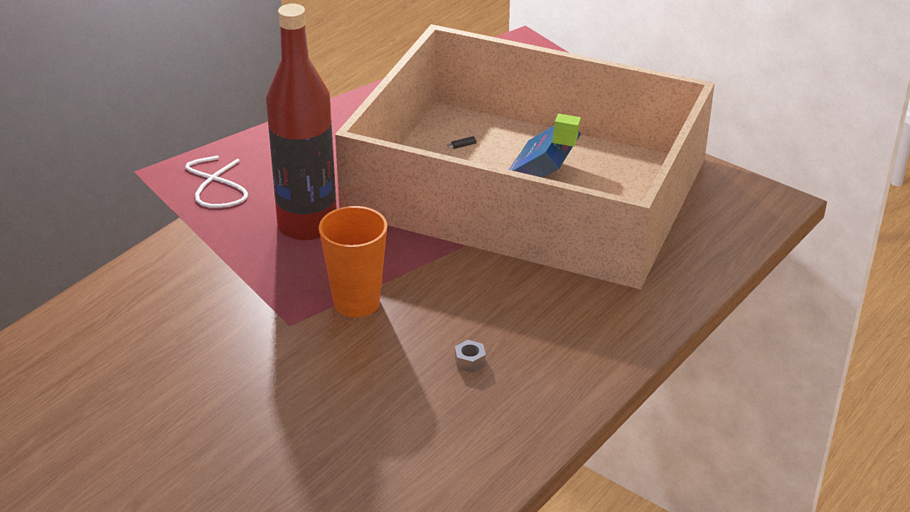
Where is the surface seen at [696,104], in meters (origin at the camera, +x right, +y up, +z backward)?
(0.306, 0.192, -1.836)

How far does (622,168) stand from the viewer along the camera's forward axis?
6.328 feet

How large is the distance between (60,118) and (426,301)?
2.303 ft

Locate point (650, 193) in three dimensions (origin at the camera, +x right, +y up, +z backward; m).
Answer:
(0.227, 0.072, -1.681)

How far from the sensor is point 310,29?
13.500ft

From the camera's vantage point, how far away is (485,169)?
171.9 centimetres

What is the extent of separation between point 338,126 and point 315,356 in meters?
0.48

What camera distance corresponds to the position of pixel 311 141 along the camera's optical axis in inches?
67.76

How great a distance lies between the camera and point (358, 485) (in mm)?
1481

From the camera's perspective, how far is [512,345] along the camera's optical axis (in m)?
1.65

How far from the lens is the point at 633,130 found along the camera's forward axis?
195.6 centimetres

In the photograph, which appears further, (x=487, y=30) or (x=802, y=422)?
(x=487, y=30)

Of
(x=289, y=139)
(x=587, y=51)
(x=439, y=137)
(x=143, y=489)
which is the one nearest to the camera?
(x=143, y=489)

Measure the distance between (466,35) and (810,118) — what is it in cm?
50.9

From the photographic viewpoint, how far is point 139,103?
220.8 cm

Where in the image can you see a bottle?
(300,134)

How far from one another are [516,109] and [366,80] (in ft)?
6.33

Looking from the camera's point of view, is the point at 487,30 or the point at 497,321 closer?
the point at 497,321
